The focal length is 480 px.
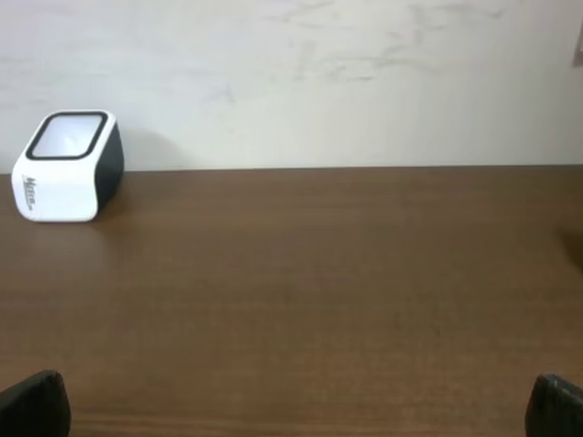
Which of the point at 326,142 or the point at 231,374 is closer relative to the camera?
the point at 231,374

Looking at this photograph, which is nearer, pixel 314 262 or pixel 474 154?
pixel 314 262

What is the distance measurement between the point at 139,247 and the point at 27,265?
10.4 centimetres

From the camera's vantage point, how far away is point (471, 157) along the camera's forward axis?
0.629m

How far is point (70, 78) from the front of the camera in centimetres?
58.4

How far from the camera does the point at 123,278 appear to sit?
1.393 feet

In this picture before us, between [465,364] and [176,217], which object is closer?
[465,364]

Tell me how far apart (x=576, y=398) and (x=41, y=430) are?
0.310 ft

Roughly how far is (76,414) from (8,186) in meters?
0.418

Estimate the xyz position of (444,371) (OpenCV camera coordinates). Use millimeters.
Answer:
(105, 105, 320)

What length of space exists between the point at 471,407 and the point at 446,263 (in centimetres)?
16.0

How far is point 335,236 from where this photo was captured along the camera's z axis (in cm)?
47.9

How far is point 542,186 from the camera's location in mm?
567

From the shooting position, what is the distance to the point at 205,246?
18.45 inches

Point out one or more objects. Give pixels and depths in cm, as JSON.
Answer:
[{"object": "scanner", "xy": [66, 165], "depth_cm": 49.4}]

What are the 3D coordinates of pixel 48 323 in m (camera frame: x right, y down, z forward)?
(-0.192, 0.083, 0.374)

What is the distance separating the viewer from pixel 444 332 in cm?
35.3

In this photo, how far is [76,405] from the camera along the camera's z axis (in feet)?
0.995
